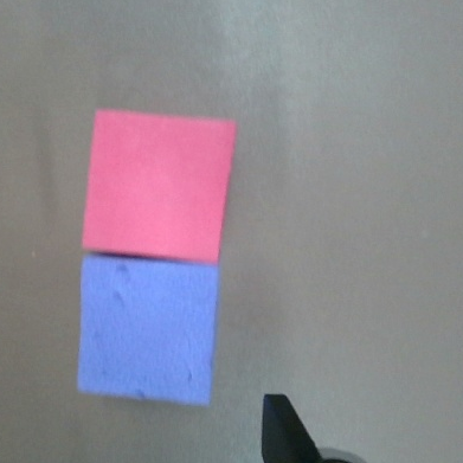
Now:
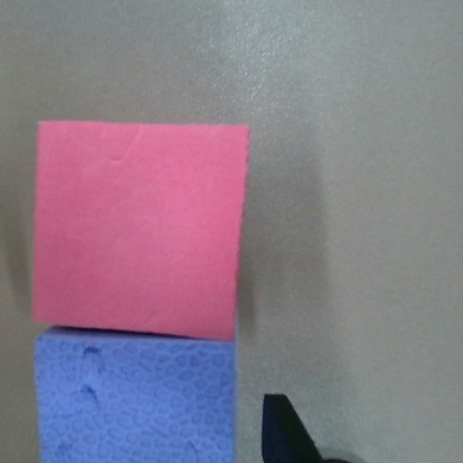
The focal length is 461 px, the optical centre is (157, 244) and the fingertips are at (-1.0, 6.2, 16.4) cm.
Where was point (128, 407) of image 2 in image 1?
[144, 308]
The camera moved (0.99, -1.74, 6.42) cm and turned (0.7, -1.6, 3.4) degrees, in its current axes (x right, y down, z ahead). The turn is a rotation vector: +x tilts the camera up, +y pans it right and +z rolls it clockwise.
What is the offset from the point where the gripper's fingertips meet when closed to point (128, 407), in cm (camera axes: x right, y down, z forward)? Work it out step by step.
In image 1: (144, 308)
Lens distortion: small
Without the rotation = (144, 308) rotated by (-0.7, 1.6, -3.4) degrees = (161, 314)
Shift in y = 314 - 407 = -93 px
Pixels from centre = 314 - 244 = 70 px
Depth = (focal length × move down - pixels from centre × move ahead) / shift = (461 × (-1.74) - 70 × 6.42) / (-93) = (-802.14 - 449.4) / (-93) = -1251.54 / (-93) = 13.5 cm
Right of the camera = (x - centre x) × depth / focal length = (128 - 157) × 13.5 / 461 = -0.8 cm
Down from the camera = (y - centre y) × depth / focal length = (407 - 244) × 13.5 / 461 = 4.8 cm
Offset = (right, down, depth) - fingertips = (-0.8, 4.8, 13.5) - (-1.0, 6.2, 16.4) = (0.2, -1.4, -2.9) cm
If I closed now, would that point be between the fingertips? maybe
